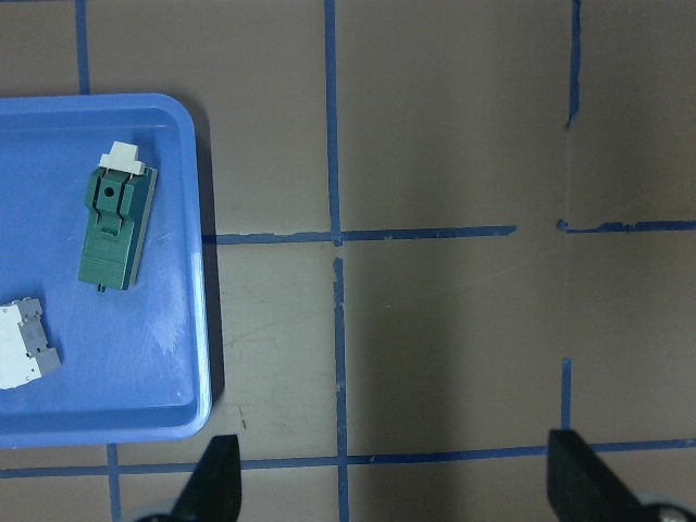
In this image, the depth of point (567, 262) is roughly 0.525 metres.
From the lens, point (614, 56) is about 0.506 metres away.
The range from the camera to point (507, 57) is 0.502 metres.
